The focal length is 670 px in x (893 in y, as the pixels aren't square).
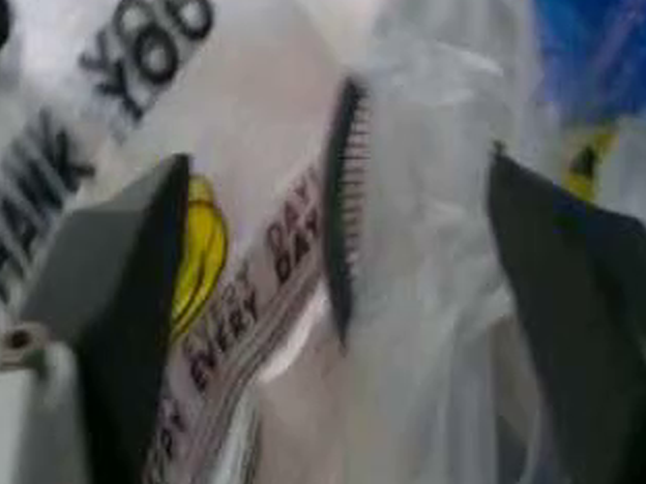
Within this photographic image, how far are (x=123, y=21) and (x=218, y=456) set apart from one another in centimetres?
21.5

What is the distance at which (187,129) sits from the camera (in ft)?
1.396

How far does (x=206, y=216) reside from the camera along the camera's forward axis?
436 millimetres

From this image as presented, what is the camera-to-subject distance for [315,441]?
497 millimetres

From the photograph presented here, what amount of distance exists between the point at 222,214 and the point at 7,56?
0.489 feet

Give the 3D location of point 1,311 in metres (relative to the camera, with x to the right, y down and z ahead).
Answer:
(-0.166, 0.027, 0.339)

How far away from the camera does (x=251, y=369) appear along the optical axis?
0.469 m

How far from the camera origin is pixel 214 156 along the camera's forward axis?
436mm

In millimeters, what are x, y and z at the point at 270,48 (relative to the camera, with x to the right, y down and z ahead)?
(-35, -95, 439)

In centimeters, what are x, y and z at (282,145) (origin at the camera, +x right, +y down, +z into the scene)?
(-2.8, -4.9, 45.5)

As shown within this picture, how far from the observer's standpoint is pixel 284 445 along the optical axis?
0.480 meters

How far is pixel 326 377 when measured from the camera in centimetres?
49.2

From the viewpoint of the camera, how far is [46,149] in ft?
1.286

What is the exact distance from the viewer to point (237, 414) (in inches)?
18.08
